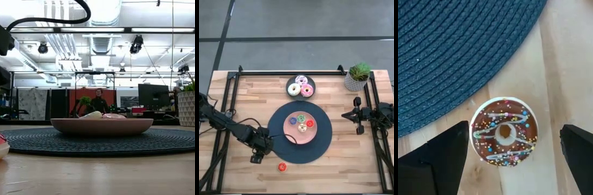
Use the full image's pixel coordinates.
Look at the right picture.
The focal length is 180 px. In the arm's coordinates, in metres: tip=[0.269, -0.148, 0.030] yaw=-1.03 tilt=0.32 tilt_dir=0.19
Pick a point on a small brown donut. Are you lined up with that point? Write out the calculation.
Small brown donut: at (503, 132)
Going straight down, the gripper lands at: (515, 127)
Offset right in the image ≈ -0.006 m
Offset up in the image ≈ -0.004 m
Image right, in the arm's axes = (cos(yaw), sin(yaw)) = (cos(-1.03), sin(-1.03)) = (0.515, -0.857)
Image up, in the arm's axes = (-sin(yaw), cos(yaw)) = (0.857, 0.515)
Move = offset right · image right + offset up · image up = -0.006 · (0.515, -0.857) + (-0.004) · (0.857, 0.515) = (-0.007, 0.003) m
New position = tip + move = (0.269, -0.148) + (-0.007, 0.003) = (0.262, -0.145) m
Distance to move = √((-0.007)² + 0.003²) = 0.008 m
Lined up (within 0.02 m)? 0.008 < 0.02, so yes
